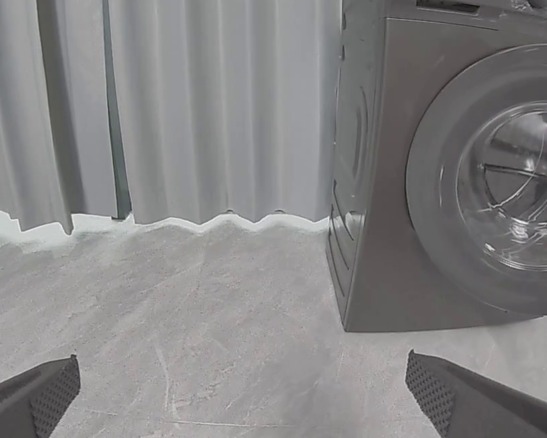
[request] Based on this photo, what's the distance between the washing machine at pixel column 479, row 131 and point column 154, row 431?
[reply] approx. 84.6 cm
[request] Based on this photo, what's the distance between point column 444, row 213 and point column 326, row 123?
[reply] approx. 60.0 cm
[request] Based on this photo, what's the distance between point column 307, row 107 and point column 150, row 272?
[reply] approx. 75.3 cm
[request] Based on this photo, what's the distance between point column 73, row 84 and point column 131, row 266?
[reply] approx. 64.8 cm
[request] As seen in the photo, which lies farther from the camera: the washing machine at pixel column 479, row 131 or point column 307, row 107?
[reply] point column 307, row 107
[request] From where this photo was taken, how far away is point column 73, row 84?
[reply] approx. 100.2 cm
